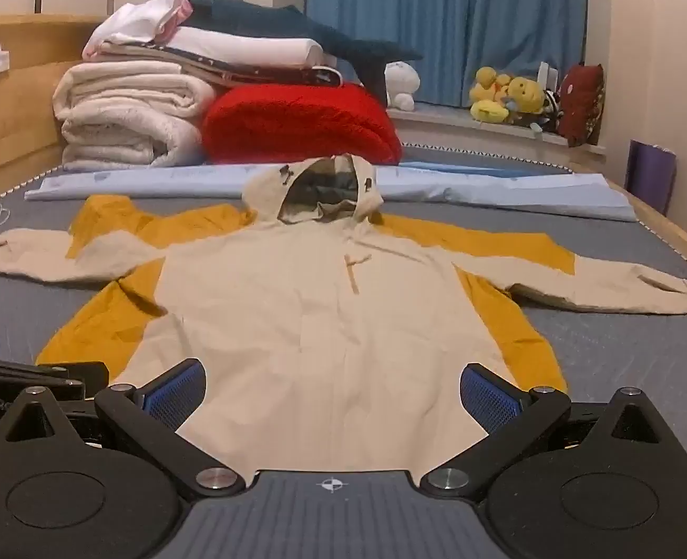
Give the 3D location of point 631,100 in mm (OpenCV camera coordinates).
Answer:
(1272, -776, 1250)

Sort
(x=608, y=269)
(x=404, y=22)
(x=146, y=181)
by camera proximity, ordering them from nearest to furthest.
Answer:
(x=608, y=269) < (x=146, y=181) < (x=404, y=22)

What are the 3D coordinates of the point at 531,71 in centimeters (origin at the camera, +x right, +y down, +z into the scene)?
(108.6, -118.1, 183.7)

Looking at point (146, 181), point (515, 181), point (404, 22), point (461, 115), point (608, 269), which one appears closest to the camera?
point (608, 269)

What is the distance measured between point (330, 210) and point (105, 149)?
2.824 feet

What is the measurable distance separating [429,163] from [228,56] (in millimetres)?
733

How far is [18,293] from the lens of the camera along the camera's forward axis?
0.49 m

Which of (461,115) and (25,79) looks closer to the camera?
(25,79)

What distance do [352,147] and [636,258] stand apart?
80.2 cm

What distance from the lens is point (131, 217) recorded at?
65.1cm

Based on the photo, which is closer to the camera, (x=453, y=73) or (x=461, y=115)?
(x=461, y=115)

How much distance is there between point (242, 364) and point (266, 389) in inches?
2.47

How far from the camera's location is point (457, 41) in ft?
6.11

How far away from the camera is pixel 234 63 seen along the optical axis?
3.440 feet

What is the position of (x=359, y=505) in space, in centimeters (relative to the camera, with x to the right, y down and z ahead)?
(0.3, 3.4, 5.2)

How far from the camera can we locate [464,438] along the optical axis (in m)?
0.33

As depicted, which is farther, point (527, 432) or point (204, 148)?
point (204, 148)

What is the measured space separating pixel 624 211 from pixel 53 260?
144.2 cm

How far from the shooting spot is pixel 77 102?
41.41 inches

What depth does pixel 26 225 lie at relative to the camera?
0.73 m

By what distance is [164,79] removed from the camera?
3.345 feet

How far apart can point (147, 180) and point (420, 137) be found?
1.08 metres

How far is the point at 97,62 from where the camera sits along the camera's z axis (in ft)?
3.27
